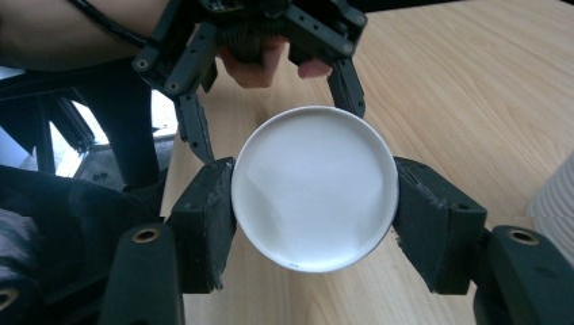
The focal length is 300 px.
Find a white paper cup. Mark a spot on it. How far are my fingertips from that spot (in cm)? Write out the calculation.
Where the fingertips would meet: pixel (309, 179), depth ≈ 11.2 cm
White paper cup: pixel (316, 180), depth ≈ 9.3 cm
Ahead = object depth − fingertip depth = 9.3 − 11.2 = -1.9 cm
Right of the fingertips ≈ 0.1 cm
Down from the fingertips ≈ -0.1 cm
Straight-line distance = √(ahead² + right² + down²) = √((-1.9)² + 0.1² + (-0.1)²) = 1.9 cm
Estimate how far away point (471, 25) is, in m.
0.43
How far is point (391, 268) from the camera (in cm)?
18.4
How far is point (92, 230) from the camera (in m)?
0.26
